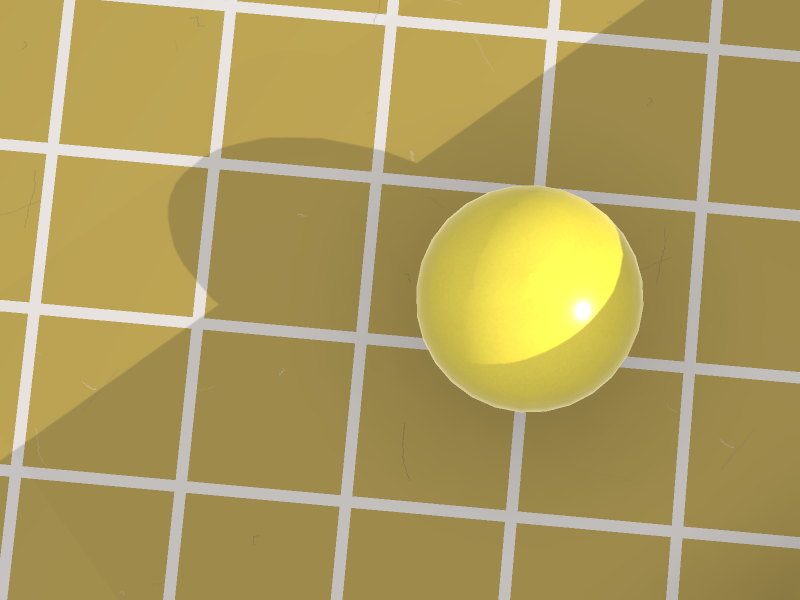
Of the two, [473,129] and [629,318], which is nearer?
[629,318]

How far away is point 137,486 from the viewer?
0.765 meters

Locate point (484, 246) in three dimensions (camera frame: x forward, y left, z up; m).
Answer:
(0.721, -0.020, 0.013)

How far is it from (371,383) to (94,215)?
0.085m

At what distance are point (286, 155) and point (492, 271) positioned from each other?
0.282ft

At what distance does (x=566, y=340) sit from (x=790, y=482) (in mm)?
84

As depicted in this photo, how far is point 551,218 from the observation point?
72.4cm

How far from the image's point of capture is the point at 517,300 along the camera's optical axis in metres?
0.716

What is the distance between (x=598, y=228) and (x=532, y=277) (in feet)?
0.079

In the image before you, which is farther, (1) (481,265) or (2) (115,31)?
(2) (115,31)

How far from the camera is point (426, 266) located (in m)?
0.735

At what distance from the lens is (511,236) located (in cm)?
72.0

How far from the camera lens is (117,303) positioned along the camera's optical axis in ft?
2.535

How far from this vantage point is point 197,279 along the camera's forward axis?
0.774 metres

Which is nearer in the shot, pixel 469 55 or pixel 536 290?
pixel 536 290

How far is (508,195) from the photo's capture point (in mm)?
732

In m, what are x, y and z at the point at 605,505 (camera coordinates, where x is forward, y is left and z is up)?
(0.764, -0.053, -0.053)
